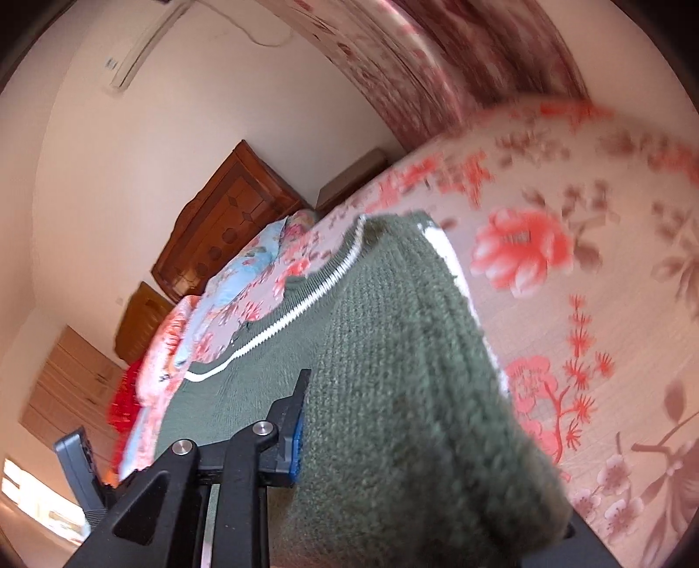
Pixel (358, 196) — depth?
0.399m.
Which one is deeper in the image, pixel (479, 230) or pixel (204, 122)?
Pixel (204, 122).
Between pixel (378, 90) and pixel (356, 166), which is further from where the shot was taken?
Pixel (356, 166).
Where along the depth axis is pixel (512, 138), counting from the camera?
0.213m.
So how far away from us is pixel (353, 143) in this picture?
1.451m.
